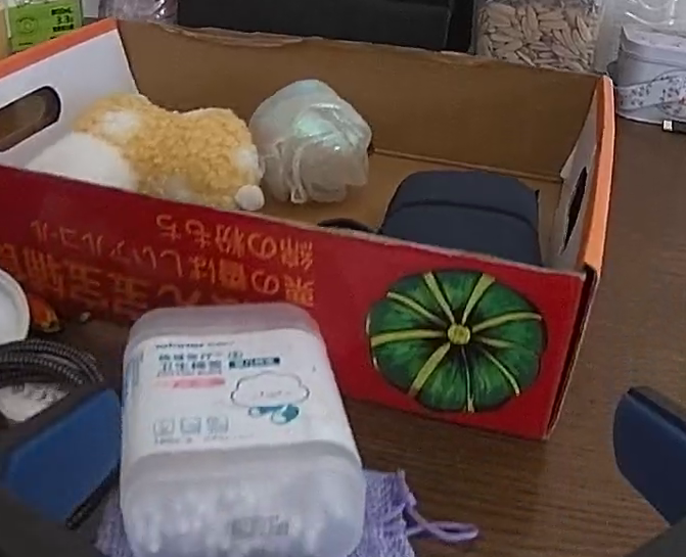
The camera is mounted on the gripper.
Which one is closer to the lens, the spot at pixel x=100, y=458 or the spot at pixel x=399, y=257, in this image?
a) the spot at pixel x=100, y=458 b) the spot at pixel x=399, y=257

a

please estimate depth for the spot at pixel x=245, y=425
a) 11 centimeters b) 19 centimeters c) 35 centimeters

b

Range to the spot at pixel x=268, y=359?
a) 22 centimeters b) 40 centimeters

a

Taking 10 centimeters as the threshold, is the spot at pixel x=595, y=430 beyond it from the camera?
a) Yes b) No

a

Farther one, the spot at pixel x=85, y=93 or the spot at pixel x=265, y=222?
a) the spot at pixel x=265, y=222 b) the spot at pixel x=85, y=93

b

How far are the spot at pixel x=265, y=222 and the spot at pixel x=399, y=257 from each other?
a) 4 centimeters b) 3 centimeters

a

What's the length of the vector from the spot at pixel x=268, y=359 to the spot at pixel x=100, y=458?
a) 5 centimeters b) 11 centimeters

b

